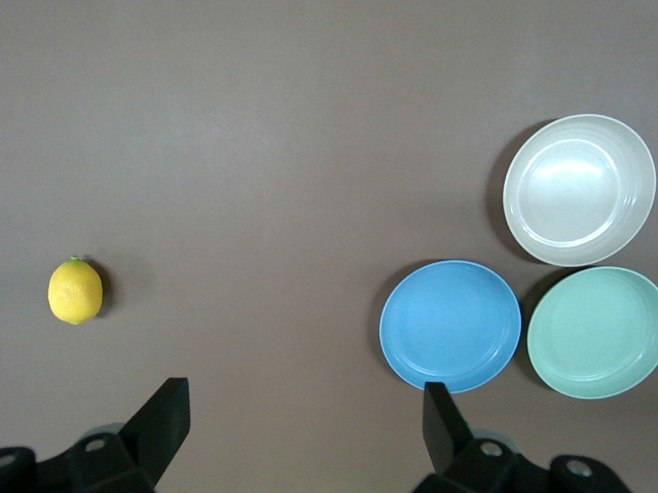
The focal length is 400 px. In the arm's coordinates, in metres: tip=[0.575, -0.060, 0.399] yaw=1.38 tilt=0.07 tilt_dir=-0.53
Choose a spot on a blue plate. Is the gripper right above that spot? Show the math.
Blue plate: at (450, 317)
Where the gripper would land: (332, 250)
Error right in the image ≈ 0.168 m
Error up in the image ≈ -0.099 m
Image right, in the arm's axes = (cos(yaw), sin(yaw)) = (cos(1.38), sin(1.38)) = (0.190, 0.982)
Image up, in the arm's axes = (-sin(yaw), cos(yaw)) = (-0.982, 0.190)
Move = error right * image right + error up * image up = 0.168 * (0.190, 0.982) + (-0.099) * (-0.982, 0.190) = (0.129, 0.146) m
New position = tip + move = (0.575, -0.060) + (0.129, 0.146) = (0.704, 0.086) m
Length of the move = sqrt(0.129^2 + 0.146^2) = 0.195 m
Lined up (within 0.02 m)? 0.195 >= 0.02, so no
